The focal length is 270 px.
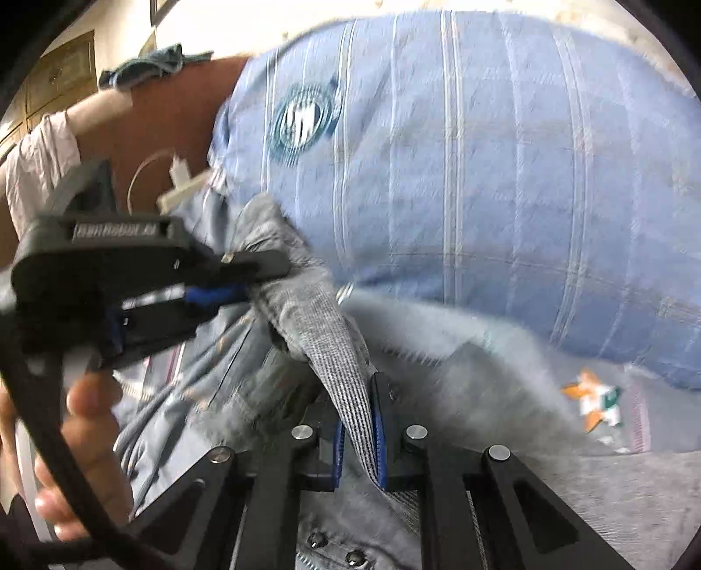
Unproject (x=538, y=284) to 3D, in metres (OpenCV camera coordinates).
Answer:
(0.233, -0.032, 0.288)

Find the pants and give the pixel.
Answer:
[333,351]

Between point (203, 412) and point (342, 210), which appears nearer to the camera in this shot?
point (203, 412)

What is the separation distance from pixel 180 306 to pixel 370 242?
1.003 feet

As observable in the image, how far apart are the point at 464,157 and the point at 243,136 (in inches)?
15.92

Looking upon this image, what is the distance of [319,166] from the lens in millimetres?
360

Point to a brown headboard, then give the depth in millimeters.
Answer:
[167,127], 390 millimeters

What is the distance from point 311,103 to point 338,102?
5.1 cm

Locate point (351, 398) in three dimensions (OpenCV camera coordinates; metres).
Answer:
(-0.001, 0.034, 0.101)

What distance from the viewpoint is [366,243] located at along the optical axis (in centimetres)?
38.3

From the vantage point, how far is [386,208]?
342mm

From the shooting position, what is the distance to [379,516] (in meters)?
0.18

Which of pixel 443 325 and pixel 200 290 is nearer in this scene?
pixel 200 290

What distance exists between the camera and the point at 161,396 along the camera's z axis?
10.07 inches

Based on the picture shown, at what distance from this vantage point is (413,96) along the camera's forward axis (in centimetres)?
25.4

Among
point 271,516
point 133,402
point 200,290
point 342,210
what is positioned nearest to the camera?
point 271,516

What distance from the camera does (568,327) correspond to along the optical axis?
28.5 cm

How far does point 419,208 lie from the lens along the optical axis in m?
0.32

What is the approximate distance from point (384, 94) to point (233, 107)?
13.79 inches
